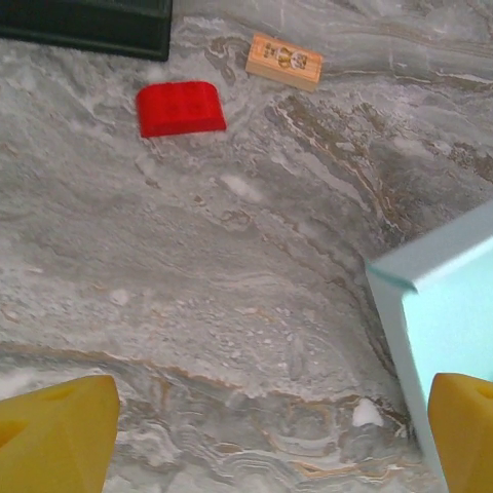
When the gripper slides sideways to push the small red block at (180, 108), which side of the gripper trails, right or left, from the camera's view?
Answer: right
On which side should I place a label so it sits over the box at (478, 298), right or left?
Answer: right
